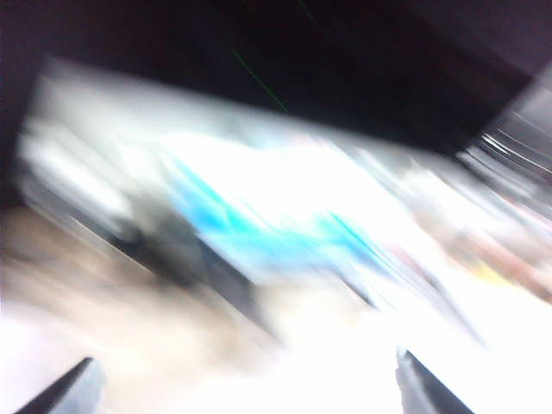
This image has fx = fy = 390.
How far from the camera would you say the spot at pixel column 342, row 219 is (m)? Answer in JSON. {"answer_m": 0.58}
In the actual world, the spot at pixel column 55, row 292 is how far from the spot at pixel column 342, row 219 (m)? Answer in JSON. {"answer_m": 0.37}
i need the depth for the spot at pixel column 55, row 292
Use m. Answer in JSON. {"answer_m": 0.39}
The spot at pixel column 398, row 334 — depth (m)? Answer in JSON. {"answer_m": 0.66}
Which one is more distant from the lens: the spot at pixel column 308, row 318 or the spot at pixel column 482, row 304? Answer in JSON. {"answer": "spot at pixel column 482, row 304"}
